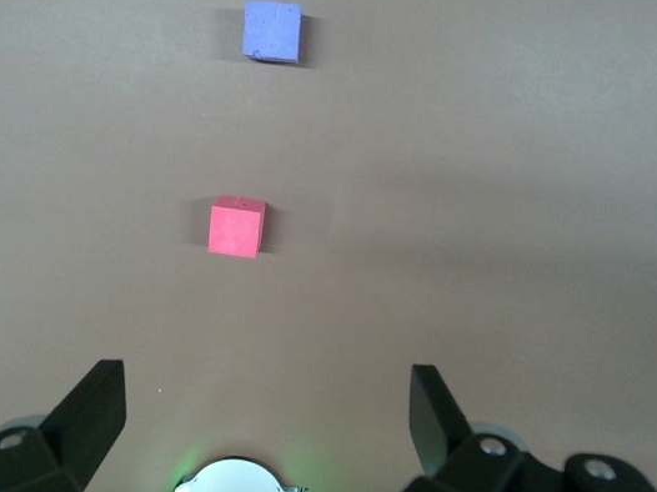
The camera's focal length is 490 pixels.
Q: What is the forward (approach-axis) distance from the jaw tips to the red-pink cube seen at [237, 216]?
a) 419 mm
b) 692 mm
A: a
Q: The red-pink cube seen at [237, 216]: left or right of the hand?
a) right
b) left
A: b
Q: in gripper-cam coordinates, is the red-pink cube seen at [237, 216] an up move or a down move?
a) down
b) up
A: b
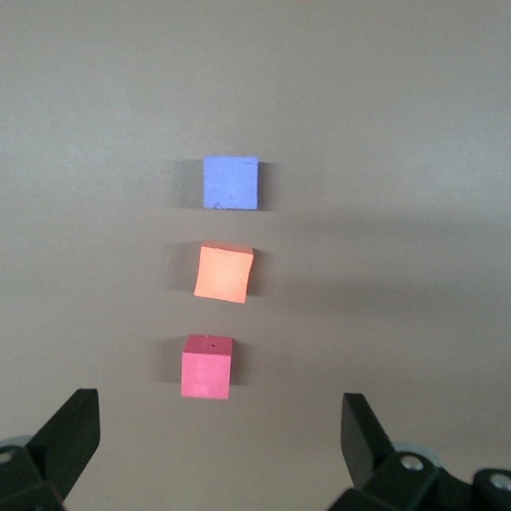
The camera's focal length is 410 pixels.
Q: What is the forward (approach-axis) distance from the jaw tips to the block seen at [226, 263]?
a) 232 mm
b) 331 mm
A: b
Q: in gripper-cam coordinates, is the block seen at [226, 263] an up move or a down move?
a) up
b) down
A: a
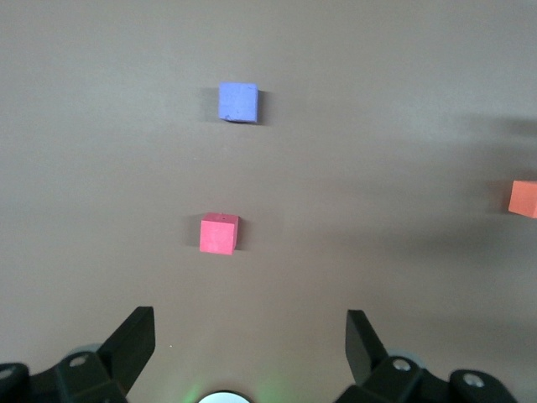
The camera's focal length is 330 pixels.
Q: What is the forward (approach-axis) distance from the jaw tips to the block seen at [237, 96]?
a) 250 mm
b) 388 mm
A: b
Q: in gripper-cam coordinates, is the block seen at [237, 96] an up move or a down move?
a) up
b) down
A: a
